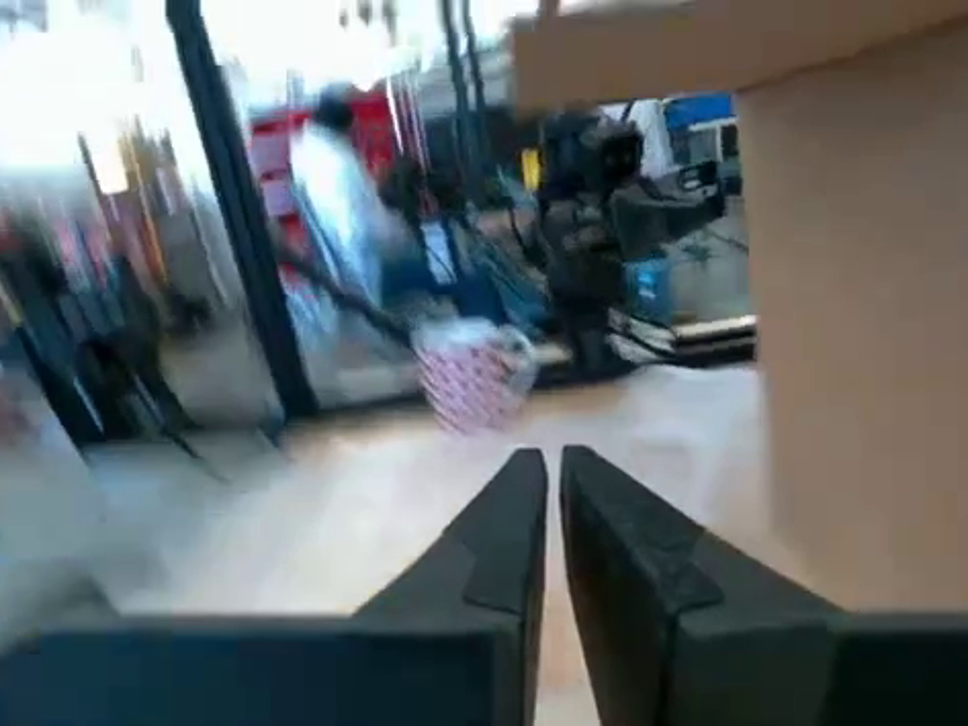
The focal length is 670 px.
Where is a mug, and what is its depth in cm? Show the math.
Position in the image: (479, 367)
Endpoints: (422, 381), (538, 363)
Apparent size = sqrt((538 - 422)**2 + (381 - 363)**2) = 117 px
Actual size ~ 11.8 cm
Distance from the camera = focal length * actual size / apparent size = 670 * 11.8 / 117 = 67.6 cm
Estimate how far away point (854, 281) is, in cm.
26.5
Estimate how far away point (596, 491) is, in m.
0.09
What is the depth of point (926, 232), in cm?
21.6
